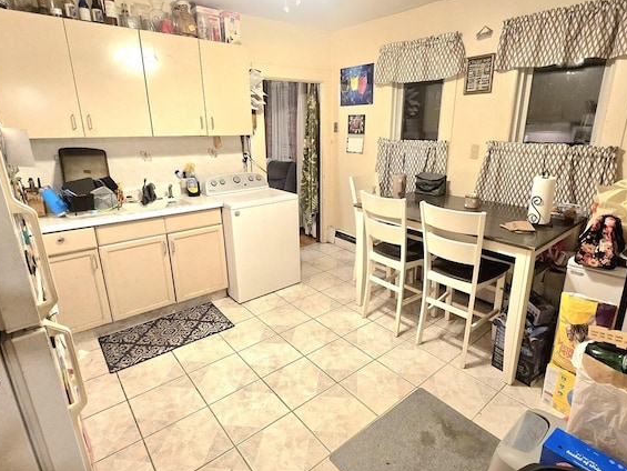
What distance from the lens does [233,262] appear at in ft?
9.64

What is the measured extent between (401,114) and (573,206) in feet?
6.05

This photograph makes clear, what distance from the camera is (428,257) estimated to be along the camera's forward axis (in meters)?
2.31

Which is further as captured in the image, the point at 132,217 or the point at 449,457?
the point at 132,217

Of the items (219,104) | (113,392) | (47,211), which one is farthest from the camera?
(219,104)

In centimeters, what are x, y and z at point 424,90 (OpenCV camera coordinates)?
(110, -143, 323)

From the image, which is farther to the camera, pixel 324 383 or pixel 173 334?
pixel 173 334

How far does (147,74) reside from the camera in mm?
2567

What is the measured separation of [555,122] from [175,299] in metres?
3.28

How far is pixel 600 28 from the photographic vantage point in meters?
2.00

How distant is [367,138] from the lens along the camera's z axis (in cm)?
378

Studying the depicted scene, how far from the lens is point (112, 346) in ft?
8.16

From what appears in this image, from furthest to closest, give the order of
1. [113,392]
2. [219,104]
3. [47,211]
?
[219,104], [47,211], [113,392]

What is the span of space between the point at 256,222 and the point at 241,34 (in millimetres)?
1864

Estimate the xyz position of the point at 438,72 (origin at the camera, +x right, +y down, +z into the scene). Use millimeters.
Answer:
(1112, -1441, 2890)

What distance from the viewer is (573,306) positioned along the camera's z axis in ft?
5.61

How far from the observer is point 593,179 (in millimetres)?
2203

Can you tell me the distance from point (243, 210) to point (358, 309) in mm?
1301

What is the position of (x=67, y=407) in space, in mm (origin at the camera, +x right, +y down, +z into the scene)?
(-716, 498, 1010)

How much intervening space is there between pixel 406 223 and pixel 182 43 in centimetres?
227

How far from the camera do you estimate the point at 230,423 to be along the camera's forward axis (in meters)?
1.83

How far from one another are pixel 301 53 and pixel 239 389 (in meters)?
3.36

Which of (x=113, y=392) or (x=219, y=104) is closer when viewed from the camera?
(x=113, y=392)
